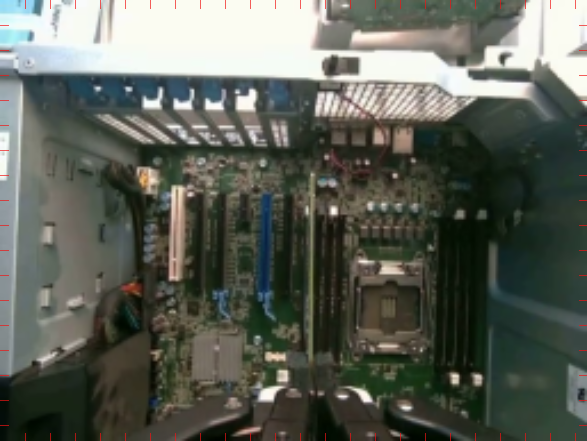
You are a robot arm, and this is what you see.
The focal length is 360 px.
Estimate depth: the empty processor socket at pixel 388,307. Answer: Approximately 333 mm
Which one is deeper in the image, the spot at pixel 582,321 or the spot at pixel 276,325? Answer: The spot at pixel 276,325
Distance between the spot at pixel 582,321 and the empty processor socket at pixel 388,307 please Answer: Approximately 145 mm
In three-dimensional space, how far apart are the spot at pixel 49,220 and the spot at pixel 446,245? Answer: Approximately 315 mm
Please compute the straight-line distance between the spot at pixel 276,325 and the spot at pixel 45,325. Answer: Approximately 183 mm
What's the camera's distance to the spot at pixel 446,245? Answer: Approximately 335 mm
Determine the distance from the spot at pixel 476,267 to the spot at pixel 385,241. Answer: Approximately 88 mm
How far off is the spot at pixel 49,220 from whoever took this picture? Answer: Approximately 222 mm
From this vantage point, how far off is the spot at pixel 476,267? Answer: Approximately 335 mm
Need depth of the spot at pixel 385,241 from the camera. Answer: Approximately 337 mm
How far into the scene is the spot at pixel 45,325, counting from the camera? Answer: Approximately 219 mm
